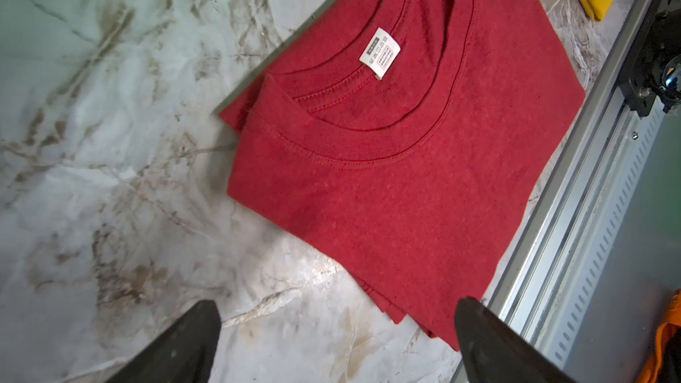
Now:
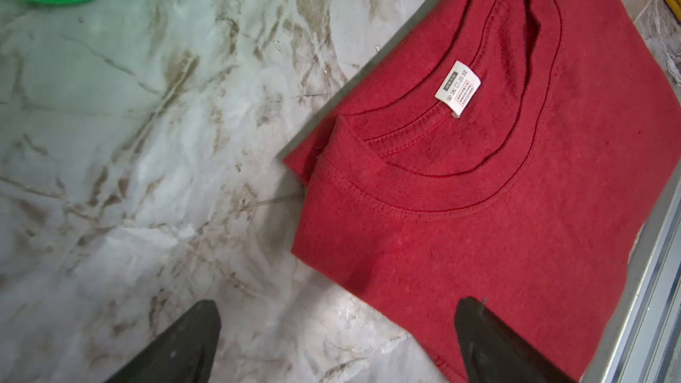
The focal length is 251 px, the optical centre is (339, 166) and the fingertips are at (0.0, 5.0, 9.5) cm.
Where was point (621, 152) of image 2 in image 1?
[523, 113]
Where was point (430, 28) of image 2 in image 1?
out of view
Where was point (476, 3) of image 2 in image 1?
out of view
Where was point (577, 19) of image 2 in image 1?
out of view
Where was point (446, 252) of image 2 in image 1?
[370, 196]
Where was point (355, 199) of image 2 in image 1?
[284, 148]
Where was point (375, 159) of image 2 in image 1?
[303, 114]
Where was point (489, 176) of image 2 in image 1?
[407, 131]
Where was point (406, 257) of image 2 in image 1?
[333, 199]
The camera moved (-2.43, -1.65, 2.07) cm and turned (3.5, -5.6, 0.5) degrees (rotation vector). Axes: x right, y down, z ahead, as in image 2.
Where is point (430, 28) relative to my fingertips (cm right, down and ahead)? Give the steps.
In image 1: out of view, so can't triangulate
Depth ≈ 14.6 cm
Right of the camera ≈ 5.3 cm
Down from the camera ≈ -7.6 cm
From the fingertips = (right, down, depth) − fingertips = (5.3, -7.6, 14.6) − (0.0, 5.0, 9.5) = (5.3, -12.6, 5.1) cm
Would closing now pinch that exact spot? no
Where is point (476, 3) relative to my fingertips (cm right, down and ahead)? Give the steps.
In image 1: out of view, so can't triangulate
Depth ≈ 15.3 cm
Right of the camera ≈ 8.4 cm
Down from the camera ≈ -9.4 cm
From the fingertips = (right, down, depth) − fingertips = (8.4, -9.4, 15.3) − (0.0, 5.0, 9.5) = (8.4, -14.4, 5.8) cm
Would closing now pinch that exact spot? no
